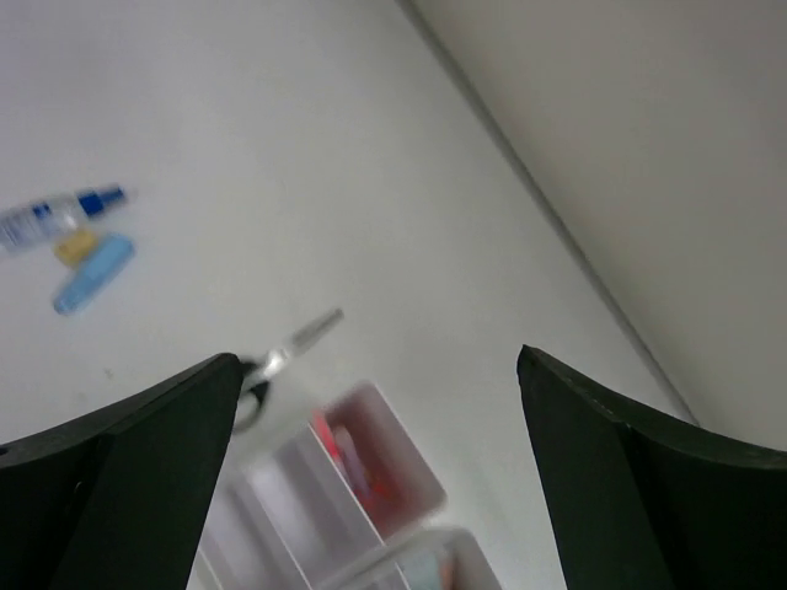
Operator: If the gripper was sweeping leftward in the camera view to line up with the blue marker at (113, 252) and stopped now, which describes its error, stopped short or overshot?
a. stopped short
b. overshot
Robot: a.
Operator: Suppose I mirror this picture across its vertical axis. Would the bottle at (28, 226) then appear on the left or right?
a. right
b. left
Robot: a.
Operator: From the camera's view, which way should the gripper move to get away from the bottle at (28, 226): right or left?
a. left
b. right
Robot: b.
